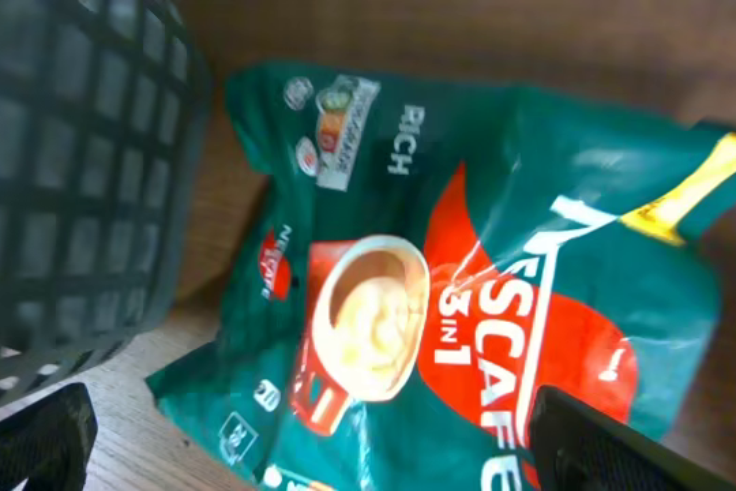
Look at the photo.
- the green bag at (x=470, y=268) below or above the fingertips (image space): Above.
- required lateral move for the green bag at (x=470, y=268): Right.
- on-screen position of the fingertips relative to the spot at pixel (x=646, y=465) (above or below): Above.
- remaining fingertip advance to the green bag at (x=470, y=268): 8 cm.
